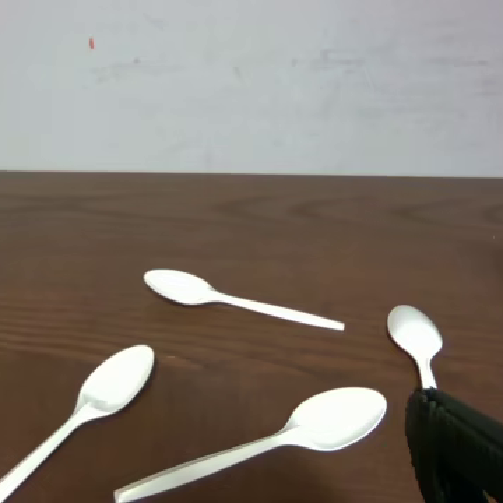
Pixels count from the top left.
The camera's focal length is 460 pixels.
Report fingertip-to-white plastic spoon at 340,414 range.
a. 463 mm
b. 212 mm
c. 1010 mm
b.
